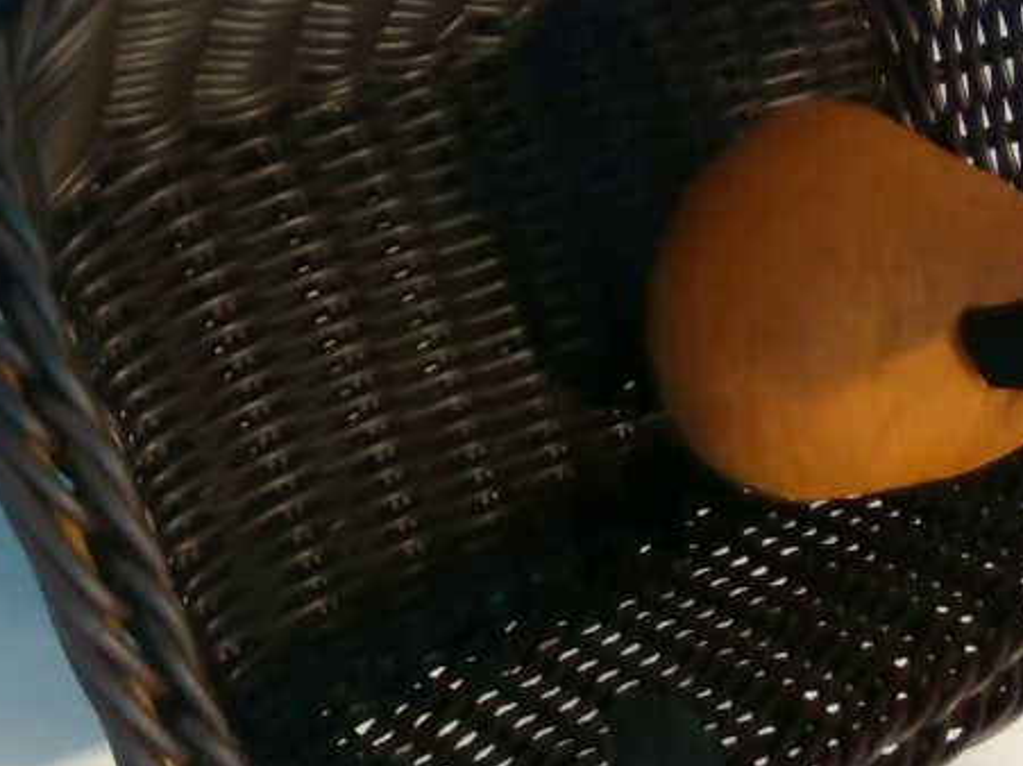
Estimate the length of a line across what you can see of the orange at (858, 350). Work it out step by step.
Physical span ≈ 5.6 cm
Edges: (798, 499), (940, 148)
Span in pixels = sqrt((940 - 798)^2 + (499 - 148)^2) = 379 px
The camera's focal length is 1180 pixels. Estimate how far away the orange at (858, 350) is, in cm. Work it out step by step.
Distance from the camera = focal length * physical span / span in pixels = 1180 * 5.6 / 379 = 17.4 cm
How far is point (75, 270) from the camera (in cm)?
16.7
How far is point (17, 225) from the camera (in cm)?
11.3
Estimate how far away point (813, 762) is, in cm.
17.0
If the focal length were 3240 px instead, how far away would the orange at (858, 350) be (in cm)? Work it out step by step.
Distance from the camera = focal length * physical span / span in pixels = 3240 * 5.6 / 379 = 47.9 cm
